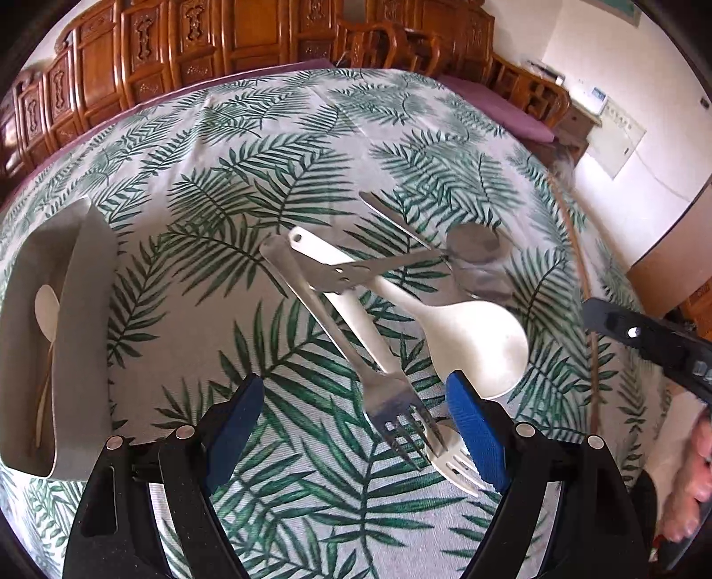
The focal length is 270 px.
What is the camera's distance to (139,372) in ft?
0.422

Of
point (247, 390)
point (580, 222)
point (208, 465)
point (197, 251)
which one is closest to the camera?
point (208, 465)

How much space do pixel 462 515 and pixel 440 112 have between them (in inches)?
19.52

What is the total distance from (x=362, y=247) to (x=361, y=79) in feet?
1.439

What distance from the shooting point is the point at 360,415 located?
13.8 centimetres

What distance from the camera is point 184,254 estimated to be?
0.564 feet

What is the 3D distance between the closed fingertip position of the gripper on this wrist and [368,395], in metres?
0.016

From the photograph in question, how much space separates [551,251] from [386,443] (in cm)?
24.0

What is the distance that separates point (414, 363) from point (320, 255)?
0.085 meters

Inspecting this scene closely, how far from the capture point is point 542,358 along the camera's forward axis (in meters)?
0.165

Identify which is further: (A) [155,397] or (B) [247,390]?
(A) [155,397]

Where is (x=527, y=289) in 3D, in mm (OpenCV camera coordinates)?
(142, -11, 194)

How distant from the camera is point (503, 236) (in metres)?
0.219

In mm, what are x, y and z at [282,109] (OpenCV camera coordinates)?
(-99, -263, 295)

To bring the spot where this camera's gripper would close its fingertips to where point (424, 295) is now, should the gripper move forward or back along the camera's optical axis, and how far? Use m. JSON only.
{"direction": "forward", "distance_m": 0.047}

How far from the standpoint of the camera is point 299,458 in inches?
4.85

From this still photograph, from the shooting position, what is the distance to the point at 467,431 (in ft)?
0.295

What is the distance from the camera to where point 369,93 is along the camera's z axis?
1.163 ft

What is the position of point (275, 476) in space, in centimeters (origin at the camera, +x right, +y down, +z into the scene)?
(-4.1, 8.9, 11.6)

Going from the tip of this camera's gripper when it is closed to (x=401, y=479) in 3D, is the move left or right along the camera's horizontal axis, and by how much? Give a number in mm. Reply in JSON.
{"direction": "right", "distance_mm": 25}

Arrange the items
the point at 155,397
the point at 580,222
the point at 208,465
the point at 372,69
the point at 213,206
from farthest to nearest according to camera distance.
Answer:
1. the point at 372,69
2. the point at 580,222
3. the point at 213,206
4. the point at 155,397
5. the point at 208,465

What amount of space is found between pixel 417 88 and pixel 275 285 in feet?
1.658

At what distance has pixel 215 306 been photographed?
15.7 cm

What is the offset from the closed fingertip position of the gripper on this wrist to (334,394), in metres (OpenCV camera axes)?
(-0.011, 0.015, 0.011)

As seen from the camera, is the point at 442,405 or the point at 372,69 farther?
the point at 372,69

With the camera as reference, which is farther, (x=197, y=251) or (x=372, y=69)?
(x=372, y=69)

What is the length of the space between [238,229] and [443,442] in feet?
0.650
